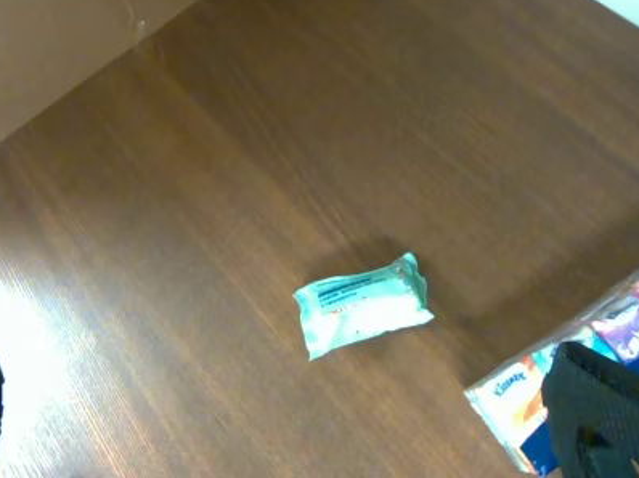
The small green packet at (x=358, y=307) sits 366 mm from the gripper's fingertips.
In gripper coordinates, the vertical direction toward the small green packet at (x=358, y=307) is down.
